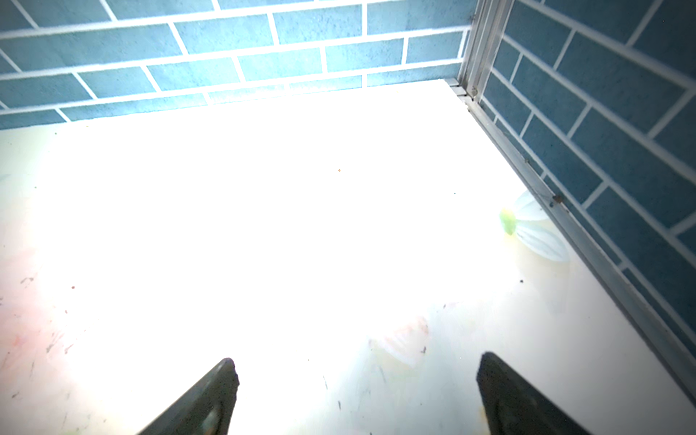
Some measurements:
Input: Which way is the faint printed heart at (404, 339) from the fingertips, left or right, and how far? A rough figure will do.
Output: right 36 mm
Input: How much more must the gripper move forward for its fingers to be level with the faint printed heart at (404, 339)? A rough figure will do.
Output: 54 mm
